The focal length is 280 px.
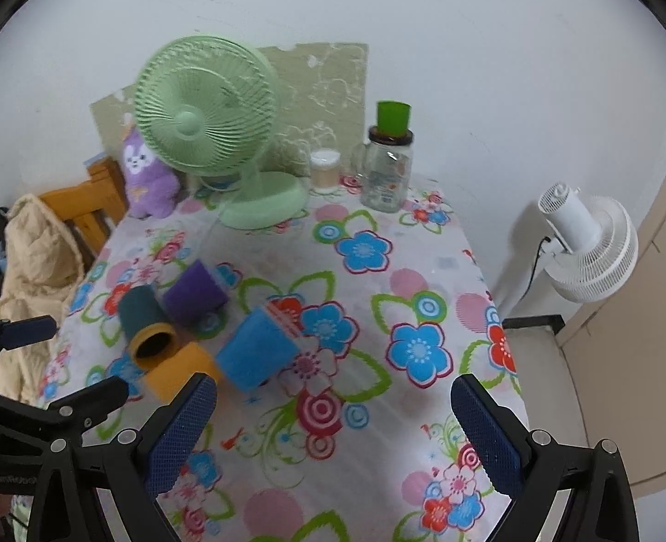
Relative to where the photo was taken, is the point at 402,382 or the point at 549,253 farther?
the point at 549,253

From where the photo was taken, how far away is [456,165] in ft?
1.848

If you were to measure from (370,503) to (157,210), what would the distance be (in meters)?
0.609

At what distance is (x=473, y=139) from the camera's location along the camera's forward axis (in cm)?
51.2

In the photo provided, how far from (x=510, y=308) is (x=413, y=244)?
496 mm

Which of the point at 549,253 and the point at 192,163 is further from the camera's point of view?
the point at 549,253

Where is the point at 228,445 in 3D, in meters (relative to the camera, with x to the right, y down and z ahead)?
(-0.109, 0.177, 0.238)

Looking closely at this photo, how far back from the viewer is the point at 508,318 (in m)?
1.086

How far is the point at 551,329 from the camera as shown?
110.5 centimetres

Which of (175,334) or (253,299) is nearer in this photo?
(175,334)

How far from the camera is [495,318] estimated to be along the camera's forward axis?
13.23 inches

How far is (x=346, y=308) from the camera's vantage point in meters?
0.353

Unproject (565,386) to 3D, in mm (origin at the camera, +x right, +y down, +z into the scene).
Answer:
(1090, 507, 904)

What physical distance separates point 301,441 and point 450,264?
1.047 feet

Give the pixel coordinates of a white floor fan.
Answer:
[588,252]

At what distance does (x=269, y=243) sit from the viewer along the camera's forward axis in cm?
43.8

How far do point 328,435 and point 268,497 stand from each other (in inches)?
3.52

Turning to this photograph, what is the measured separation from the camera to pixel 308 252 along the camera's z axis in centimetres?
42.2
